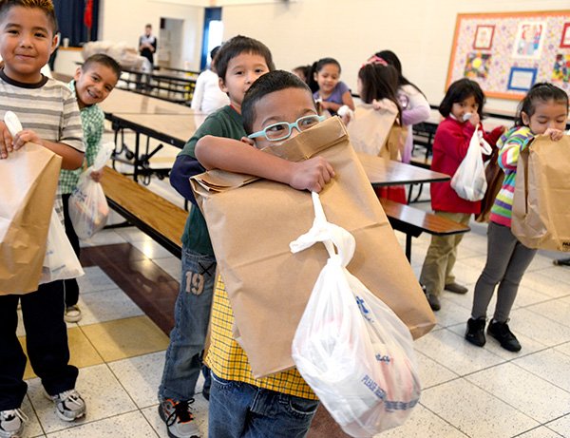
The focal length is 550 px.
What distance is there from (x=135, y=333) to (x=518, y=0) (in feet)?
25.4

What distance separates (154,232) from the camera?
2639mm

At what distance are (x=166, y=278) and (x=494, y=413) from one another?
187cm

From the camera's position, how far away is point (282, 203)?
902 millimetres

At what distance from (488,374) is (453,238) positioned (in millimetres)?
890

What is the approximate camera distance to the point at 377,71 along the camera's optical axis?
3.27m

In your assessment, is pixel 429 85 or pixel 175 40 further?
pixel 175 40

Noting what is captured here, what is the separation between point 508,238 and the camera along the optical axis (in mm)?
2541

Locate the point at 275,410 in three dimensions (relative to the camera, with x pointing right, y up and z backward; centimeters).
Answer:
(-2, -37, -106)

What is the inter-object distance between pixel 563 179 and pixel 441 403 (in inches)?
39.7

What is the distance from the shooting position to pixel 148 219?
9.21 feet

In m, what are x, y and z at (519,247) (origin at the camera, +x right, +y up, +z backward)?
(1.12, -0.14, -2.62)

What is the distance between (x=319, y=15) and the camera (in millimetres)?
11523

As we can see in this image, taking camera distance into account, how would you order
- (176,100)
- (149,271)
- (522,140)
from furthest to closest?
(176,100) → (149,271) → (522,140)

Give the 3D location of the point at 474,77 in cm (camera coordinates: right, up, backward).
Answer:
(296, 221, -854)

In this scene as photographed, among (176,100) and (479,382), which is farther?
(176,100)

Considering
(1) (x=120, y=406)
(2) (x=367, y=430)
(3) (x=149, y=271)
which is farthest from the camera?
(3) (x=149, y=271)

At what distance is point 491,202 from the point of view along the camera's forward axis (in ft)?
9.65

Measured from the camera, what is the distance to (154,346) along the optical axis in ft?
7.84

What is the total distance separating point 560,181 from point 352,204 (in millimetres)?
1543

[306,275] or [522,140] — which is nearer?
[306,275]

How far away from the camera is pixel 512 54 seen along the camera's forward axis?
315 inches

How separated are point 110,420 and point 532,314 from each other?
8.11 feet
